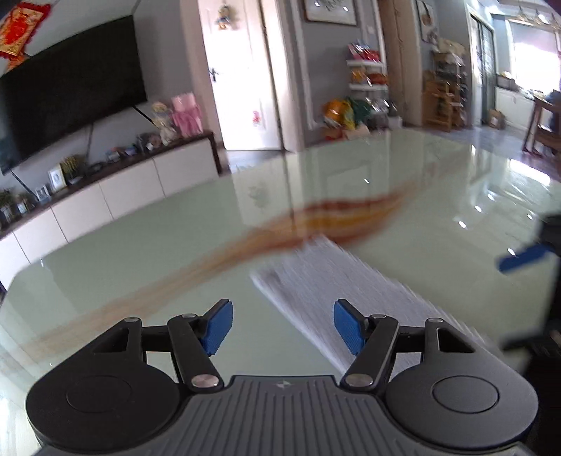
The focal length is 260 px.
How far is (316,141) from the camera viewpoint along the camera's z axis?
7.848 ft

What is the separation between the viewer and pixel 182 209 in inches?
19.70

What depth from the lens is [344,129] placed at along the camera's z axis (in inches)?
85.90

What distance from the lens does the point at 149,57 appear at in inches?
52.04

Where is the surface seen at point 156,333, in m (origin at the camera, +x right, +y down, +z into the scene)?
(-0.047, 0.033, 0.086)

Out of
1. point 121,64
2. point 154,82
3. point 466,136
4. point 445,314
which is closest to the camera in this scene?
point 445,314

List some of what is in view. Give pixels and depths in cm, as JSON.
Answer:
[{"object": "towel", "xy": [351, 291], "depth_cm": 24.9}, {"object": "white TV cabinet", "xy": [116, 189], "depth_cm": 139.3}]

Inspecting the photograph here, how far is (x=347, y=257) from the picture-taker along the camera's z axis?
0.292 metres

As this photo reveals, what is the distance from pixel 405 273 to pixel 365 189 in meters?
0.235

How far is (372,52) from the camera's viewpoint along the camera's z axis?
2.015 meters

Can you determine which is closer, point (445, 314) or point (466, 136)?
point (445, 314)

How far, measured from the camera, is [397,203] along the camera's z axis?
0.408 m

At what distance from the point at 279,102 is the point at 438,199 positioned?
2234mm

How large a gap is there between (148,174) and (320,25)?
2021 millimetres

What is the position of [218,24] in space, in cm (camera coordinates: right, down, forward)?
(-64.8, -226.2, 192.6)

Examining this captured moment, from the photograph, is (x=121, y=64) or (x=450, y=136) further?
(x=450, y=136)

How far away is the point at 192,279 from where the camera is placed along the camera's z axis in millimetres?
320

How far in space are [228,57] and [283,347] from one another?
9.439 ft
